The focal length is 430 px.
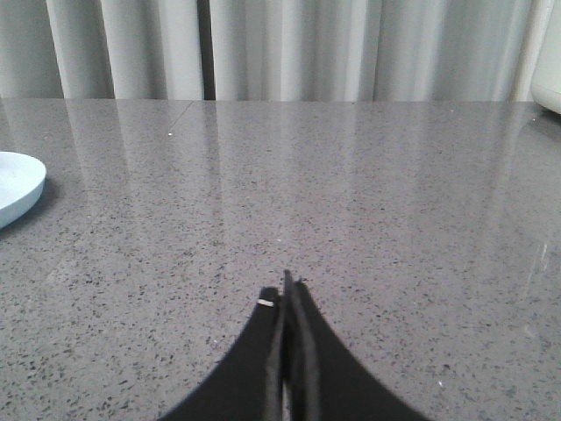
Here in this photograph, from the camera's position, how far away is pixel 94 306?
0.249m

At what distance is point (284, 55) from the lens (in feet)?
2.279

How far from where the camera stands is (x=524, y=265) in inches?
11.41

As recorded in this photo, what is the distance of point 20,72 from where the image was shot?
2.400 ft

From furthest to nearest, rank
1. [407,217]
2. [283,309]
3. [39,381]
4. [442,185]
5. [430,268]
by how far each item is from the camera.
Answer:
[442,185]
[407,217]
[430,268]
[39,381]
[283,309]

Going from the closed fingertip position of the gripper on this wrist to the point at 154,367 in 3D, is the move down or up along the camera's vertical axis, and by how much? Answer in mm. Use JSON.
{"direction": "down", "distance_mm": 48}

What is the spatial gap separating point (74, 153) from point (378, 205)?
1.107 ft

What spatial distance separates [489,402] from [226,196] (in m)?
0.257

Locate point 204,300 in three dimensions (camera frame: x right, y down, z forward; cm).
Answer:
(-4.3, 5.9, 25.5)

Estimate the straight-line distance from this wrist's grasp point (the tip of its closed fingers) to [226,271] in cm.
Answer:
16.8

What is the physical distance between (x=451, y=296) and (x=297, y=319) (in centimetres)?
19.7

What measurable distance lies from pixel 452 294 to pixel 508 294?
34mm

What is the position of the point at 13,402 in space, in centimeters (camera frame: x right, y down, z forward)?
(-11.6, 8.9, 19.1)

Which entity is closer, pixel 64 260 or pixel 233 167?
pixel 64 260

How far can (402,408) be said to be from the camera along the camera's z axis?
0.063m

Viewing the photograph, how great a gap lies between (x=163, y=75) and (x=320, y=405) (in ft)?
2.478

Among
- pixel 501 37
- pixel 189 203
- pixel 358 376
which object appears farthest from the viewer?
pixel 501 37

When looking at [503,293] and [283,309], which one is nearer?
[283,309]

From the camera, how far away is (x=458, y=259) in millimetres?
296

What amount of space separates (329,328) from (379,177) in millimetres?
354

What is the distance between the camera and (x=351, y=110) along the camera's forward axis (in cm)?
68.1

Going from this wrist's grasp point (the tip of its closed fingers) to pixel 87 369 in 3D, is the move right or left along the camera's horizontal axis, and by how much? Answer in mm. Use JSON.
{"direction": "left", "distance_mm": 94}

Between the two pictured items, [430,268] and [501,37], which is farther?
[501,37]

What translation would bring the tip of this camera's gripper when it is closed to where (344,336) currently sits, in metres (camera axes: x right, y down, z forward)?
(0.032, 0.040, 0.112)

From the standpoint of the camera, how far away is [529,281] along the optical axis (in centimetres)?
27.3

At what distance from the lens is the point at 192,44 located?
71.0 centimetres

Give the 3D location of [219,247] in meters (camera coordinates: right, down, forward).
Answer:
(-0.041, 0.034, 0.307)
